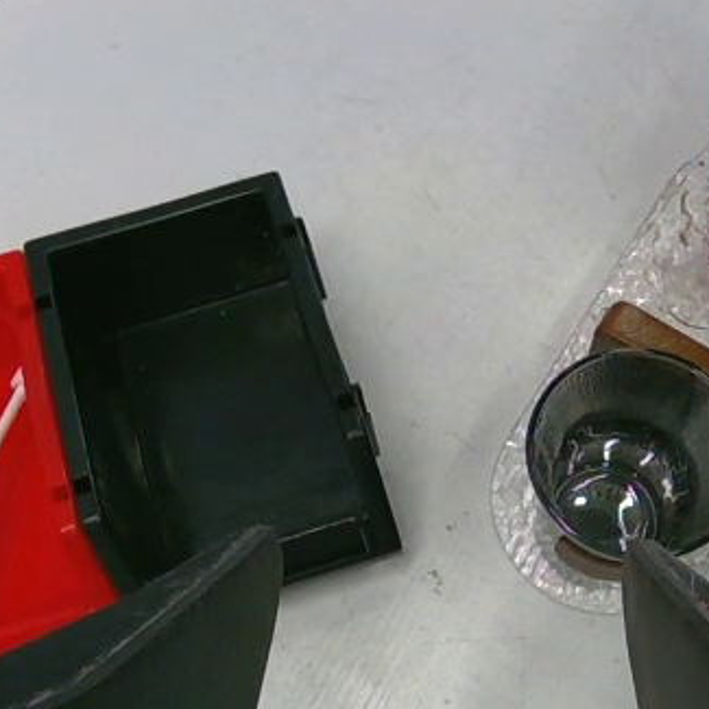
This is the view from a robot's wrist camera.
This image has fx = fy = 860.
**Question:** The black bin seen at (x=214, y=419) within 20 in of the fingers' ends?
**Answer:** yes

